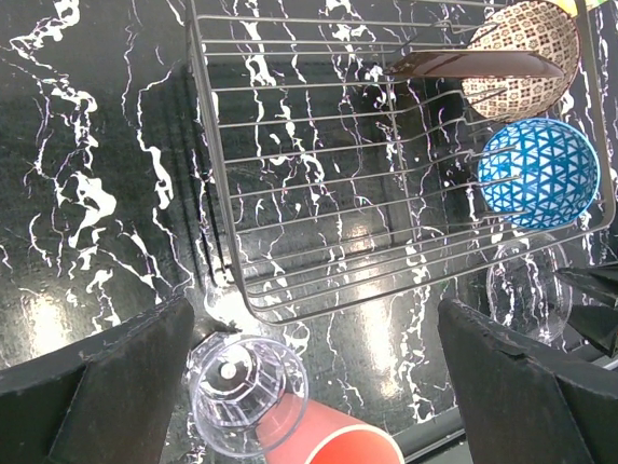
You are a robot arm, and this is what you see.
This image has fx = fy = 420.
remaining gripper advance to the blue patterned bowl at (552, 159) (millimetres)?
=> ~290mm
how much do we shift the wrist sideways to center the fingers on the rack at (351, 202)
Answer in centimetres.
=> Right by 2.9cm
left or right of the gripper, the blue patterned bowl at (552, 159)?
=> Right
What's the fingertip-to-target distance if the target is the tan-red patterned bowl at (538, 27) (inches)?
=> ~16.3in
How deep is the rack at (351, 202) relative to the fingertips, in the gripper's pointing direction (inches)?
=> ~9.3in
